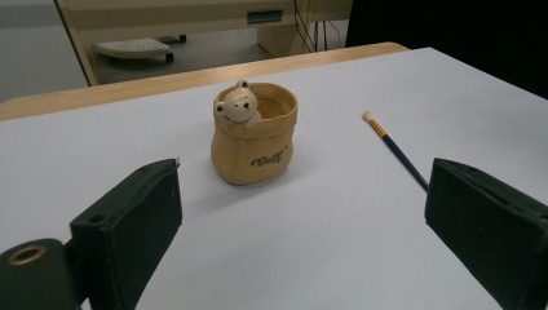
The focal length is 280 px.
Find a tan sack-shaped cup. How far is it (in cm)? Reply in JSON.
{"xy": [253, 106], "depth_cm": 22.2}
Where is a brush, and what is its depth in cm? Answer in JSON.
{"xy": [367, 115], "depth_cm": 38.9}
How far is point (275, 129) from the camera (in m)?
0.248
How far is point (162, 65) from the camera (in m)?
1.754
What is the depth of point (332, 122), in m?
0.380
